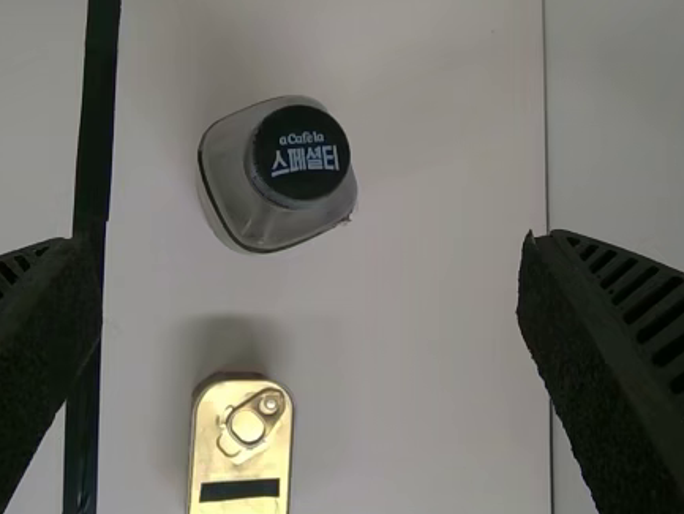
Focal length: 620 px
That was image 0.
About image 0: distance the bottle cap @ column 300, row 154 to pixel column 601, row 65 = 26.1 cm
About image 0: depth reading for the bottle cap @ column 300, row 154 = 23.6 cm
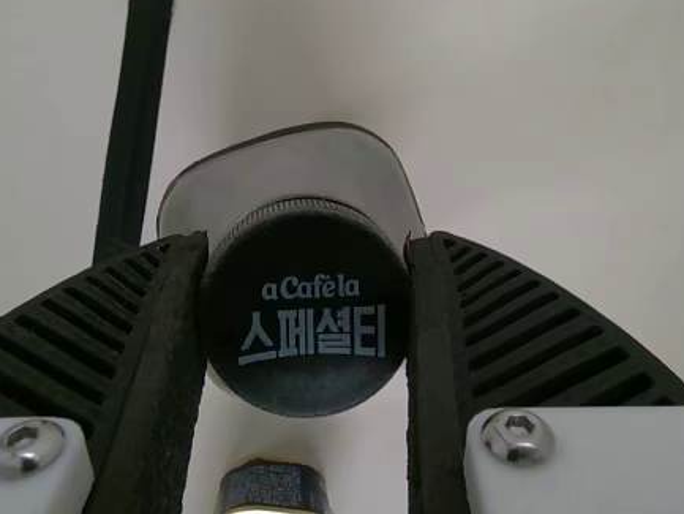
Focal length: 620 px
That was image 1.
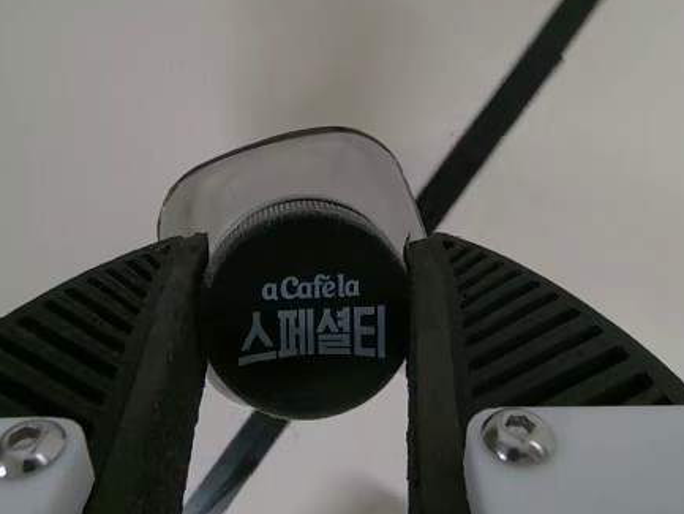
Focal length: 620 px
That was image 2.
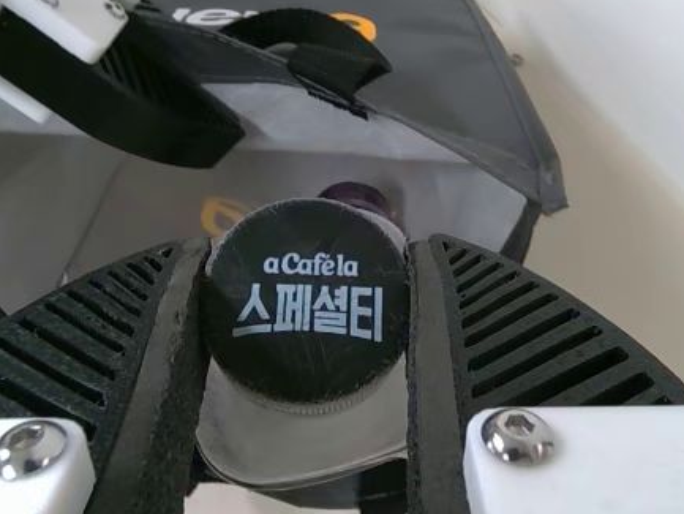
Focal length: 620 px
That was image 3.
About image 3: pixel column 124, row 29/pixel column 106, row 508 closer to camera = Pixel column 106, row 508
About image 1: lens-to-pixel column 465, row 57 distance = 27.8 cm
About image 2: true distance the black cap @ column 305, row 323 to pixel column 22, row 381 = 4.4 cm
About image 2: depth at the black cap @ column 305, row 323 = 10.8 cm
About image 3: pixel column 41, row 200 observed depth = 29.9 cm
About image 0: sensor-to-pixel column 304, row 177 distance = 23.6 cm
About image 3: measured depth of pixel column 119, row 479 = 6.8 cm
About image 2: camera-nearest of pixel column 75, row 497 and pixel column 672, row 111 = Pixel column 75, row 497
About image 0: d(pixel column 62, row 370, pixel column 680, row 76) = 34.9 cm
